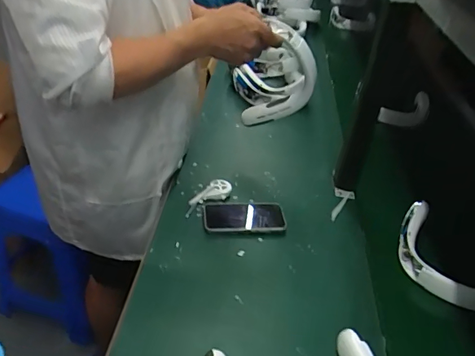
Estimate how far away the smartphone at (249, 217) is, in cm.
81.0
